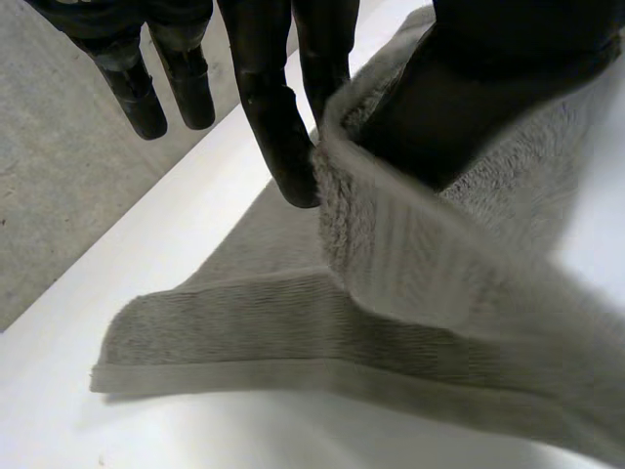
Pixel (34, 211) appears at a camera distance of 0.523 m.
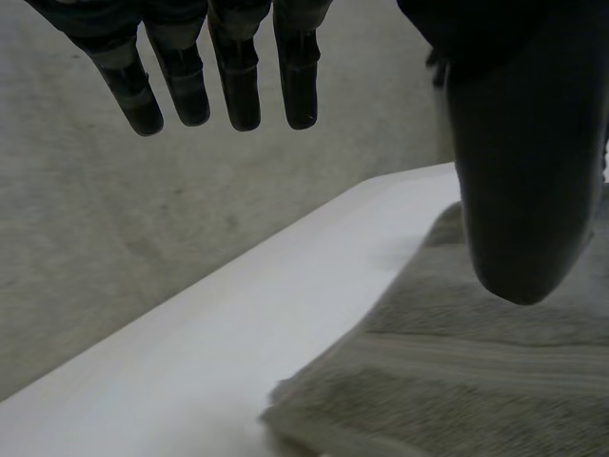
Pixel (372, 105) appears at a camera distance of 1.086 m.
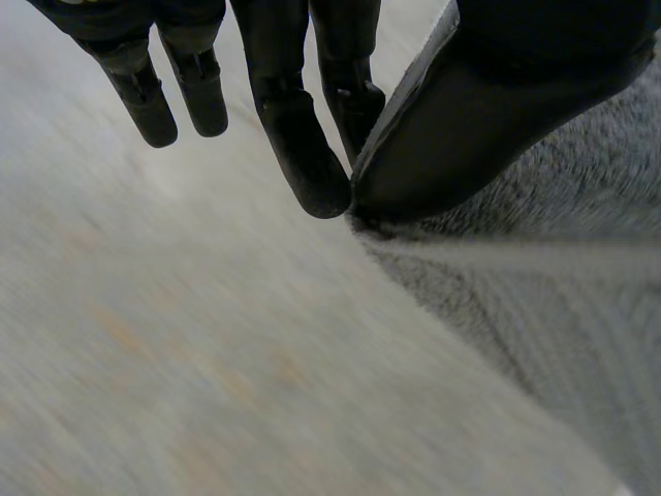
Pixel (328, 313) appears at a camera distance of 0.529 m.
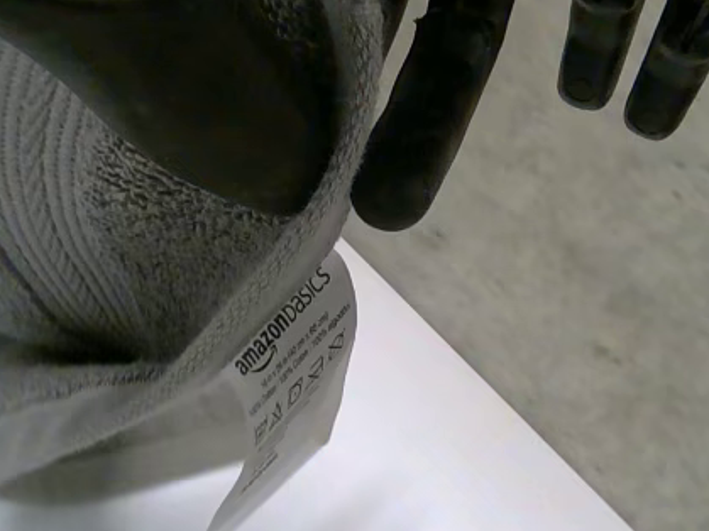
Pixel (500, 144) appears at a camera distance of 0.673 m.
